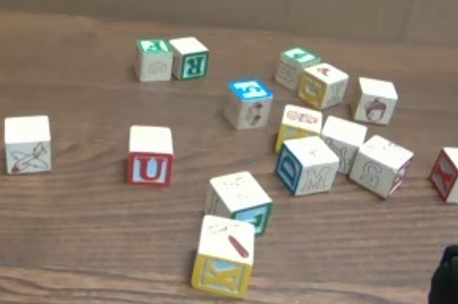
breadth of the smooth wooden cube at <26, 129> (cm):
3
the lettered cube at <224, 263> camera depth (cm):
27
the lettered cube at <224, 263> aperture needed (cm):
3
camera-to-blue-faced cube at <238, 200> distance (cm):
31
